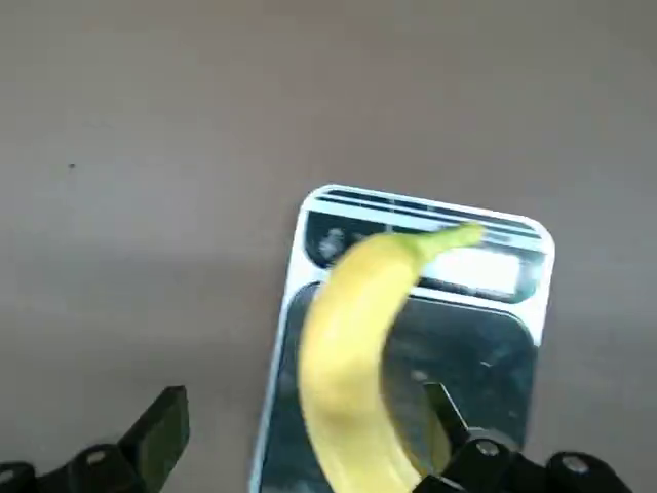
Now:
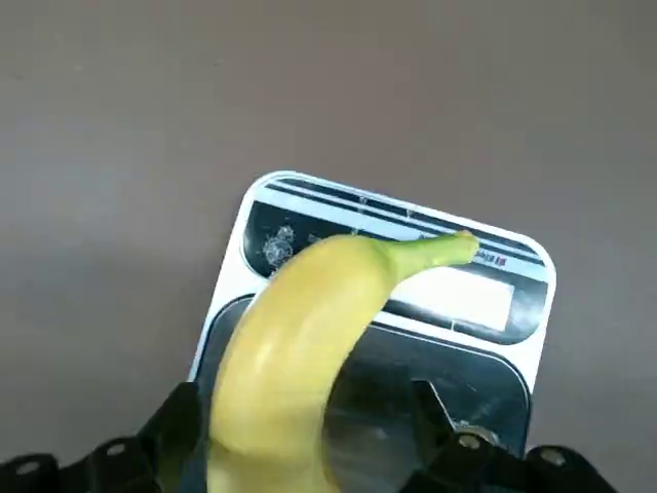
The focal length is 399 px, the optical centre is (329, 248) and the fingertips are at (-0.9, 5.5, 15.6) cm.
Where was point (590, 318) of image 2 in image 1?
[587, 277]
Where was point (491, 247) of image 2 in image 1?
[497, 228]
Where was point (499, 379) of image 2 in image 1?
[510, 330]
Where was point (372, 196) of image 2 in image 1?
[400, 198]
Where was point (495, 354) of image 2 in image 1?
[506, 312]
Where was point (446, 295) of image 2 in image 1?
[466, 269]
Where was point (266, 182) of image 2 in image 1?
[316, 195]
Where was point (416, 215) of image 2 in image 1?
[435, 209]
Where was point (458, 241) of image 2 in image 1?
[468, 230]
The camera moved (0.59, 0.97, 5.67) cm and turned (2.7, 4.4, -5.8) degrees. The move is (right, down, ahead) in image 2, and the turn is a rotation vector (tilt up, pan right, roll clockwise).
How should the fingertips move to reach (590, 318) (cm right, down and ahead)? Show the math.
Match in image 1: (587, 277)
Lens distortion: small
Corrected for the turn = (587, 277) rotated by (-2.7, -4.4, 5.8) degrees = (542, 318)
Disparity in x = 542 - 590 = -48 px
Pixels from centre = 542 - 329 = 213 px
Depth = (focal length × move right - pixels from centre × move ahead) / disparity = (399 × 0.59 - 213 × 5.67) / (-48) = (235.41 - 1207.71) / (-48) = -972.3 / (-48) = 20.3 cm
Right of the camera = (x - centre x) × depth / focal length = (590 - 329) × 20.3 / 399 = 13.3 cm
Down from the camera = (y - centre y) × depth / focal length = (318 - 248) × 20.3 / 399 = 3.6 cm
Offset = (right, down, depth) - fingertips = (13.3, 3.6, 20.3) - (-0.9, 5.5, 15.6) = (14.2, -1.9, 4.7) cm
Is that point where the fingertips would close? no
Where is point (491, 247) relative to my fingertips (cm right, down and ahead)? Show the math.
Match in image 1: (497, 228)
Lens distortion: small
Corrected for the turn = (497, 228) rotated by (-2.7, -4.4, 5.8) degrees = (462, 262)
Disparity in x = 462 - 491 = -29 px
Pixels from centre = 462 - 329 = 133 px
Depth = (focal length × move right - pixels from centre × move ahead) / disparity = (399 × 0.59 - 133 × 5.67) / (-29) = (235.41 - 754.11) / (-29) = -518.7 / (-29) = 17.9 cm
Right of the camera = (x - centre x) × depth / focal length = (491 - 329) × 17.9 / 399 = 7.3 cm
Down from the camera = (y - centre y) × depth / focal length = (247 - 248) × 17.9 / 399 = 0.0 cm
Offset = (right, down, depth) - fingertips = (7.3, 0.0, 17.9) - (-0.9, 5.5, 15.6) = (8.2, -5.5, 2.3) cm
Is that point where the fingertips would close? no
